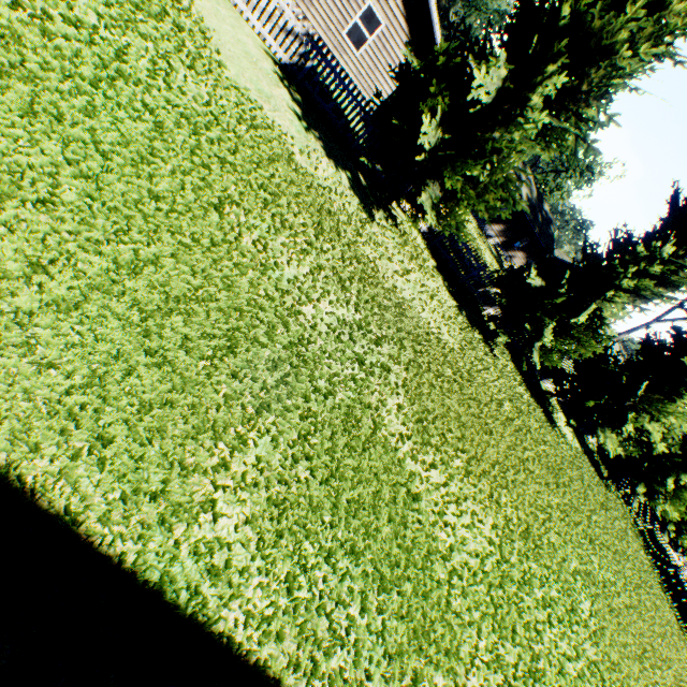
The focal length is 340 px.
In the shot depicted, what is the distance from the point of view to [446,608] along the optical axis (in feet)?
15.7

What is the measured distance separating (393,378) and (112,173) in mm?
5240

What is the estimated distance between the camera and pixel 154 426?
295cm

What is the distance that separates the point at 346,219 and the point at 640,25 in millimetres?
6405

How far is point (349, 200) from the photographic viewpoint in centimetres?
933

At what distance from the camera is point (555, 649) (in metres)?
6.65

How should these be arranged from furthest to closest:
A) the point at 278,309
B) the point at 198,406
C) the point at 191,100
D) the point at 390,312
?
the point at 390,312 > the point at 191,100 > the point at 278,309 > the point at 198,406

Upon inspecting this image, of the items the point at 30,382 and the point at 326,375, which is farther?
the point at 326,375

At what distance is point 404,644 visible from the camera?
3.96 meters

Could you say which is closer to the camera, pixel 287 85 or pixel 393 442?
pixel 393 442

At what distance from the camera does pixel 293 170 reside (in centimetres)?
736

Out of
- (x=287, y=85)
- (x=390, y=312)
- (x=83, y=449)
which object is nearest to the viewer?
(x=83, y=449)

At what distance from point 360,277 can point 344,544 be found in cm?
516

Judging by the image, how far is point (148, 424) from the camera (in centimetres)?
289

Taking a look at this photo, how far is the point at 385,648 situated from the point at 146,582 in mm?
2793

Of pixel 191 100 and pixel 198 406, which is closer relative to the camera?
pixel 198 406

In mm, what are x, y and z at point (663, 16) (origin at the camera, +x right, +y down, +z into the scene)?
(6107, -6230, 6547)

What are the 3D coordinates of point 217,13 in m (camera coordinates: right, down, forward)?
(-2.99, -7.82, 8.13)

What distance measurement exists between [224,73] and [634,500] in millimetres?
29466

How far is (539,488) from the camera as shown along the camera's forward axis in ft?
35.1

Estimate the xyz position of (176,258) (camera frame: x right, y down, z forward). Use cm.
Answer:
(-190, -97, 390)

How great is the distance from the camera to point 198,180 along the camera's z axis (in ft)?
15.7

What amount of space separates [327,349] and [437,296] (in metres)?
7.37
